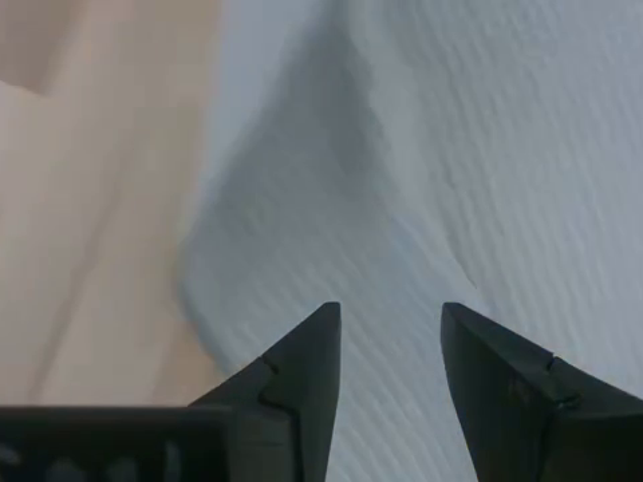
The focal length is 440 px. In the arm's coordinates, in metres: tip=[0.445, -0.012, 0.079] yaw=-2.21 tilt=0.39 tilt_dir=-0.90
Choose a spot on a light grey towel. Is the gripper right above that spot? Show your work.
Light grey towel: at (498, 154)
Spot straight below the gripper: (354, 288)
Offset right in the image: about 0.067 m
Offset up in the image: about 0.062 m
Image right, in the arm's axes = (cos(yaw), sin(yaw)) = (cos(-2.21), sin(-2.21)) = (-0.597, -0.803)
Image up, in the arm's axes = (-sin(yaw), cos(yaw)) = (0.803, -0.597)
Move = offset right * image right + offset up * image up = 0.067 * (-0.597, -0.803) + 0.062 * (0.803, -0.597) = (0.010, -0.091) m
Goal = tip + move = (0.445, -0.012) + (0.010, -0.091) = (0.455, -0.103) m
Length of the move = sqrt(0.010^2 + (-0.091)^2) = 0.092 m
Lined up (within 0.02 m)? 0.092 >= 0.02, so no
